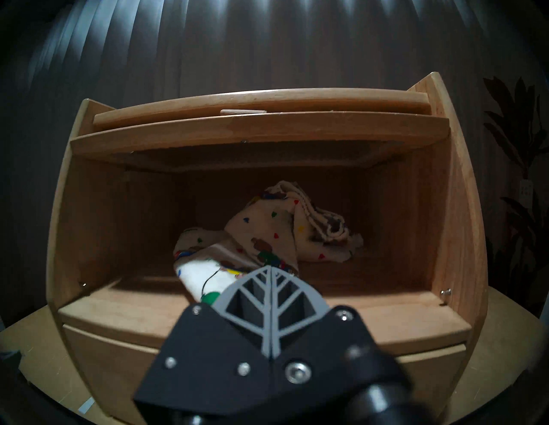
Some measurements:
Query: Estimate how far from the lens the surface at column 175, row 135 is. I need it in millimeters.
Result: Roughly 177 millimeters
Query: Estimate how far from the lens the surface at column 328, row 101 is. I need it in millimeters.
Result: Roughly 194 millimeters
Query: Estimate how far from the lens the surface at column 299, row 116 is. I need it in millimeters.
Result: Roughly 167 millimeters
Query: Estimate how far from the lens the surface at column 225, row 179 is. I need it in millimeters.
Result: Roughly 489 millimeters
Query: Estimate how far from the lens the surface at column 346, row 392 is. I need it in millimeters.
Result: Roughly 42 millimeters
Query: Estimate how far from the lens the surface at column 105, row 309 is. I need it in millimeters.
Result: Roughly 173 millimeters
